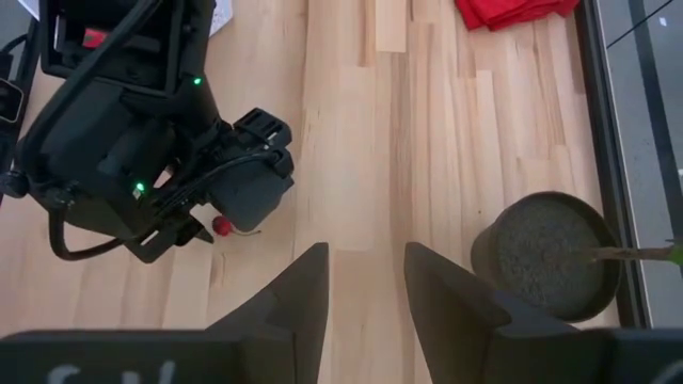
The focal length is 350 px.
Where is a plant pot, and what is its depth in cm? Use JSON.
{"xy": [546, 256], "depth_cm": 33.2}
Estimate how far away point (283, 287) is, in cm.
7.3
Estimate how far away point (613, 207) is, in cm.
42.6
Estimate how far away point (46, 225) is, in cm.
38.7
